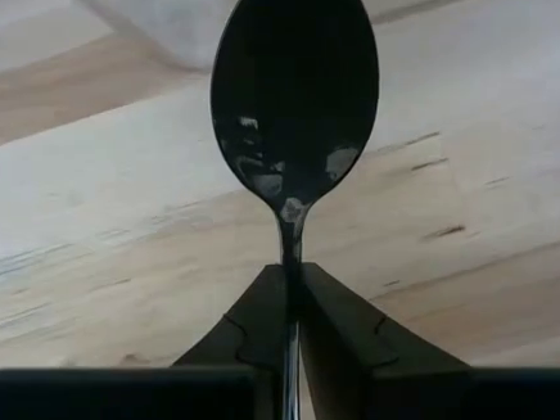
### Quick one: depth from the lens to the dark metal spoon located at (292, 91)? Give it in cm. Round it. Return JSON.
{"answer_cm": 9}

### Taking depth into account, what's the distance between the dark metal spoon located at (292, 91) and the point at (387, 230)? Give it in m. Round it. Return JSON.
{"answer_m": 0.09}

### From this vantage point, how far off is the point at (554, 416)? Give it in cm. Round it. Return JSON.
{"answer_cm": 4}

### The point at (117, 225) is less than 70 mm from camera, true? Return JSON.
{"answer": false}

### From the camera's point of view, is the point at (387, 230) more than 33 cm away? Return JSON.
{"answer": false}

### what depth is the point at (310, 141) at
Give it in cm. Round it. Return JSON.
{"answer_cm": 10}

